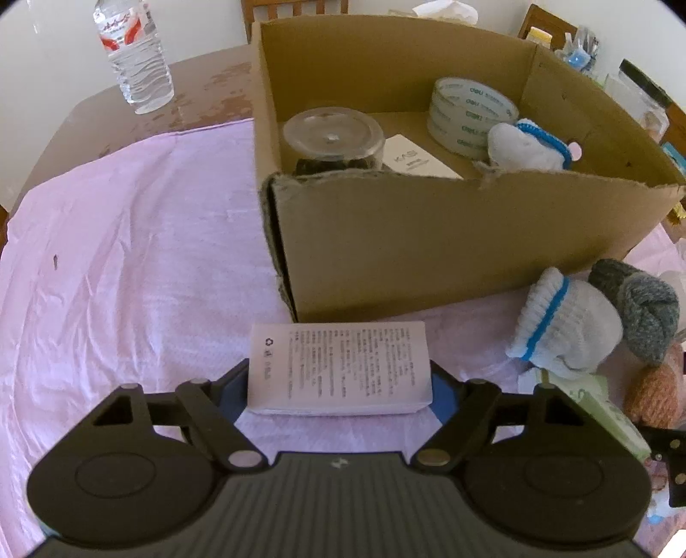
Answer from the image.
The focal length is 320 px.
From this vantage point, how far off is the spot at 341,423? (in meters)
0.144
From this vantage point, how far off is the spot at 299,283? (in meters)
0.119
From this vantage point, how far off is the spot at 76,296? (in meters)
0.167
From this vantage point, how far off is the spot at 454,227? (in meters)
0.101
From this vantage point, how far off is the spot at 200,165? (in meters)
0.231
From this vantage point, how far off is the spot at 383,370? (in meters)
0.126
